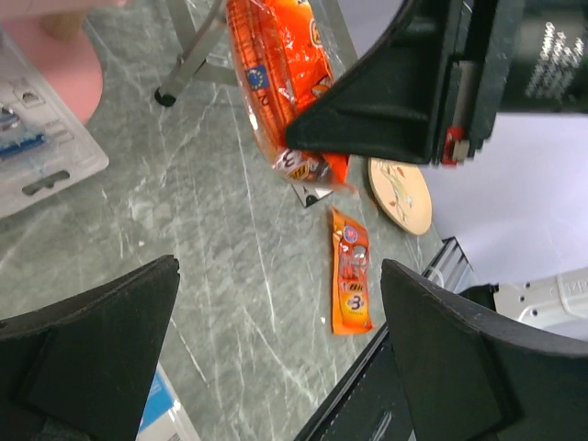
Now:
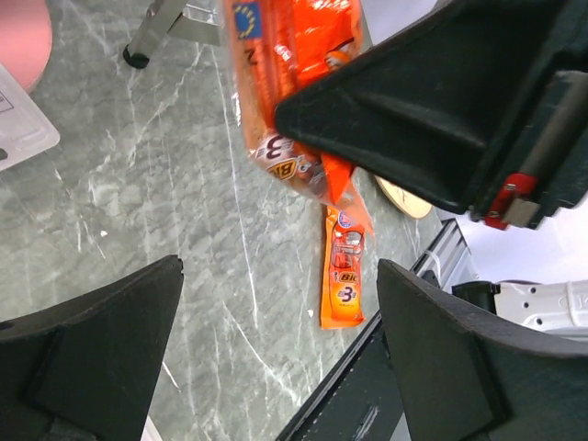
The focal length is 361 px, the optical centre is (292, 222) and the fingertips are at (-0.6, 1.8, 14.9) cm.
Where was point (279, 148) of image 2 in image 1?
[292, 158]
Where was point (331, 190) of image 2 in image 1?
[336, 176]
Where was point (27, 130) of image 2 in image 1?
[84, 155]
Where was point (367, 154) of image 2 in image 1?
[355, 145]
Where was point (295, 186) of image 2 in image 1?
[309, 182]
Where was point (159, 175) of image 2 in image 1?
[186, 194]
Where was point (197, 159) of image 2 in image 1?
[217, 181]
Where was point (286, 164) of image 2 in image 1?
[300, 167]
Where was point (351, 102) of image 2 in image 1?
[336, 114]
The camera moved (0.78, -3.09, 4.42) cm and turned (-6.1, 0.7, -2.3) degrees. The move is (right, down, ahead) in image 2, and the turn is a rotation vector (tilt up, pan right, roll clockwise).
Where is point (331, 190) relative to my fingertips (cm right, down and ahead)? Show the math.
Match in image 1: (336, 176)
Lens distortion: small
Corrected for the turn = (336, 176) rotated by (6.1, -0.7, 2.3) degrees = (335, 138)
Parallax in y = 138 − 190 = -52 px
Pixels from centre = 138 − 222 = -84 px
Depth = (focal length × move down − pixels from centre × move ahead) / parallax = (361 × (-3.09) − (-84) × 4.42) / (-52) = (-1115.49 − (-371.28)) / (-52) = -744.21 / (-52) = 14.3 cm
Right of the camera = (x − centre x) × depth / focal length = (331 − 292) × 14.3 / 361 = 1.5 cm
Down from the camera = (y − centre y) × depth / focal length = (190 − 222) × 14.3 / 361 = -1.3 cm
Offset = (right, down, depth) − fingertips = (1.5, -1.3, 14.3) − (-0.6, 1.8, 14.9) = (2.1, -3.1, -0.6) cm
If I closed now, would that point be between the fingertips? no
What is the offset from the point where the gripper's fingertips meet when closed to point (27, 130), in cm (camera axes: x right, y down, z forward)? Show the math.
Match in image 1: (84, 155)
Lens distortion: small
Corrected for the turn = (84, 155) rotated by (6.1, -0.7, 2.3) degrees = (76, 105)
Parallax in x = 76 − 27 = 49 px
Pixels from centre = 76 − 292 = -216 px
Depth = (focal length × move right − pixels from centre × move ahead) / parallax = (361 × 0.78 − (-216) × 4.42) / 49 = (281.58 − (-954.72)) / 49 = 1236.3 / 49 = 25.2 cm
Right of the camera ≈ -18.8 cm
Down from the camera ≈ -6.6 cm
Offset = (right, down, depth) − fingertips = (-18.8, -6.6, 25.2) − (-0.6, 1.8, 14.9) = (-18.2, -8.4, 10.3) cm
If I closed now, would that point be between the fingertips? no
